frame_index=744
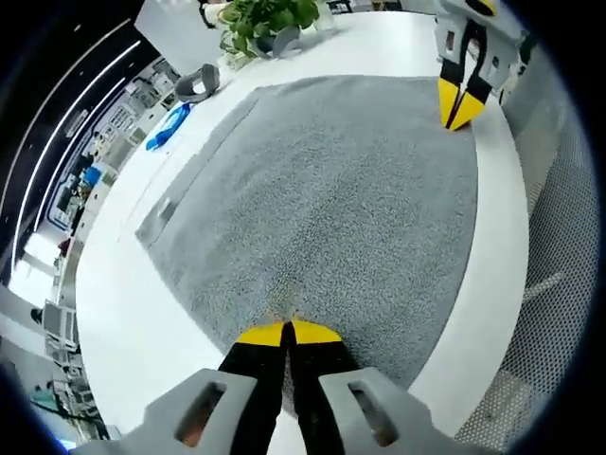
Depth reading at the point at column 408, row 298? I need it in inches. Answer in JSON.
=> {"result_in": 3.8}
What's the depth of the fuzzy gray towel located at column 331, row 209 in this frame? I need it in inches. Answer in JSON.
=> {"result_in": 5.5}
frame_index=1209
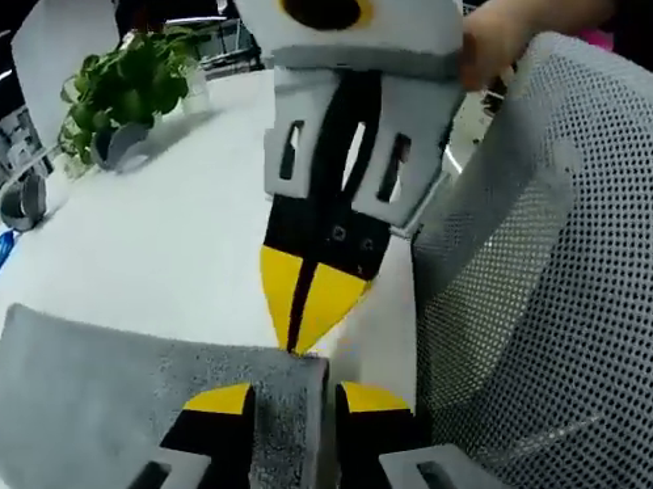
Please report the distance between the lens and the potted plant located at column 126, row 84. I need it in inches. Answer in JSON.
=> {"result_in": 15.0}
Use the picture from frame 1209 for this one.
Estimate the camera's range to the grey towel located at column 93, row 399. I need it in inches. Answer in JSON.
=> {"result_in": 4.5}
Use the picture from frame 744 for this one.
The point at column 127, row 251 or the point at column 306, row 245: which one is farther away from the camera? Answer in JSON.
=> {"result": "point at column 127, row 251"}
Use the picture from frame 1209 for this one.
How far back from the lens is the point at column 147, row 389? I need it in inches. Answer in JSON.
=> {"result_in": 4.9}
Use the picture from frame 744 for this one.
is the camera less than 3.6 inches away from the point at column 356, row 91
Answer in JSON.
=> {"result": false}
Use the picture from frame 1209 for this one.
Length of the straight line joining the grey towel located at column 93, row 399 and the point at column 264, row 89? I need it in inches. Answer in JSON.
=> {"result_in": 35.6}
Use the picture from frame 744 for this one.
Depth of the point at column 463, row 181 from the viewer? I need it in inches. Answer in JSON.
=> {"result_in": 4.2}
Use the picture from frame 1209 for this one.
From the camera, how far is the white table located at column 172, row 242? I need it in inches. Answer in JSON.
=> {"result_in": 9.5}
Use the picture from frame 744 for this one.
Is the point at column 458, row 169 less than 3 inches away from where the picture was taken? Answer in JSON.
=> {"result": false}
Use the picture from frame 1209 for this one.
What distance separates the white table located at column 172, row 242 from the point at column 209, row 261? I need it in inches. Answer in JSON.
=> {"result_in": 2.4}
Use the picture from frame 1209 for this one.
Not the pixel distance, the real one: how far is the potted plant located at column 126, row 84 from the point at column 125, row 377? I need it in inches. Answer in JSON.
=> {"result_in": 21.9}
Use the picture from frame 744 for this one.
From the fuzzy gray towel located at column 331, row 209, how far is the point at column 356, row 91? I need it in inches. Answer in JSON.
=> {"result_in": 7.3}
